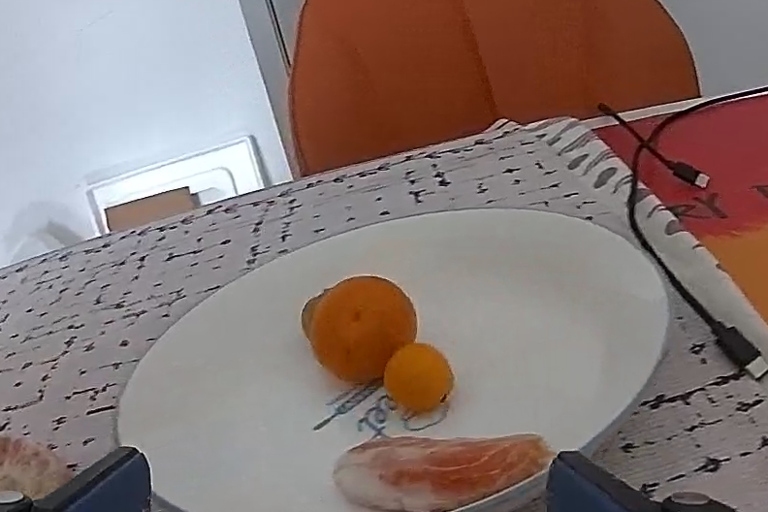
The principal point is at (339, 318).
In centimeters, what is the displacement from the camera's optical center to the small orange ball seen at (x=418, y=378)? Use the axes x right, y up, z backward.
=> 2.6, -3.4, -25.8
